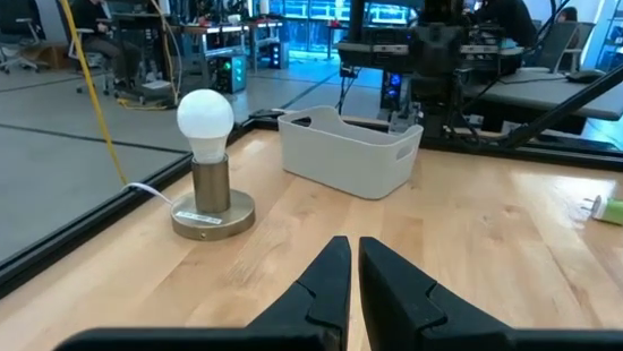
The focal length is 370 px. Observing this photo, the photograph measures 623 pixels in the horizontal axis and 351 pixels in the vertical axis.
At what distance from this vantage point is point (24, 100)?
4.102 m

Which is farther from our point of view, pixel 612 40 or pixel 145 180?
pixel 612 40

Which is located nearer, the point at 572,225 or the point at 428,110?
the point at 572,225

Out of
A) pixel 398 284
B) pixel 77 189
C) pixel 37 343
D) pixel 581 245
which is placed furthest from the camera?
pixel 77 189

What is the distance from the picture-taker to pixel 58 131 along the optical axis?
3165 mm

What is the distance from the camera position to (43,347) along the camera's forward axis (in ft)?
0.905

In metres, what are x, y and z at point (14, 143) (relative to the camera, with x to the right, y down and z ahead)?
(-2.334, -0.252, 2.903)

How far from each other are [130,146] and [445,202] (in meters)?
2.914

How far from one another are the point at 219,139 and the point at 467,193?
0.371 metres

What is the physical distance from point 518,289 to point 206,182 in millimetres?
344

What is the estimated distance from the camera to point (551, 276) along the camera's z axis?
1.210 ft

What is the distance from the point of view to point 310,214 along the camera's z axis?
18.55 inches

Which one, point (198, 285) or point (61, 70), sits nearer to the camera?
point (198, 285)

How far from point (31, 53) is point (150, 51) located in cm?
225.6

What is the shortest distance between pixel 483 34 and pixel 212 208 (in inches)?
17.35

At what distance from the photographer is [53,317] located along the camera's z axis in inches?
11.86

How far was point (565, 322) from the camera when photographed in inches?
12.29

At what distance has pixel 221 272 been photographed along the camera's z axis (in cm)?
36.1

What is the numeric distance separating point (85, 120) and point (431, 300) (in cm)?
410.5

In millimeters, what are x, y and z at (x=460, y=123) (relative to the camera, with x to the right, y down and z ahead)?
(294, -102, 720)

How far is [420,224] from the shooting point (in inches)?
17.95

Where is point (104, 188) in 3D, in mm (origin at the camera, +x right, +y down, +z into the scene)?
(-1265, 81, 2255)

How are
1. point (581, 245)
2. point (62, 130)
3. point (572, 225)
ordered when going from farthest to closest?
point (62, 130) → point (572, 225) → point (581, 245)
